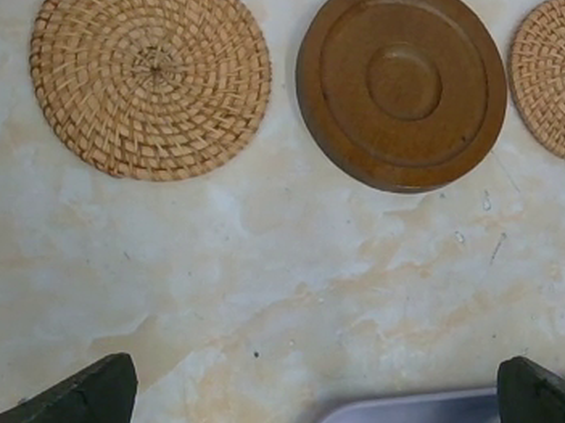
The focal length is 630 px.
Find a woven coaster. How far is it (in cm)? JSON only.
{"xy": [148, 61], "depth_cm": 28.4}
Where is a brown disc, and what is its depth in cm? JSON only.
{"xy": [403, 90], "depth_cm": 31.1}
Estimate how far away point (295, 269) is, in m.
0.296
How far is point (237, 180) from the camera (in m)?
0.293
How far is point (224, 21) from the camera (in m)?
0.295
